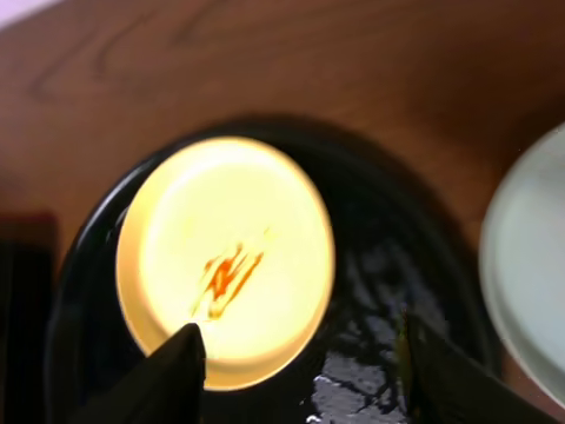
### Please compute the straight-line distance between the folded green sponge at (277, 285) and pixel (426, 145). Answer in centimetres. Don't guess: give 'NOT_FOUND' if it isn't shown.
NOT_FOUND

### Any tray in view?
yes

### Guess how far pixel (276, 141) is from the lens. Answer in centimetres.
30.0 centimeters

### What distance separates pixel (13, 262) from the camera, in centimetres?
35.1 centimeters

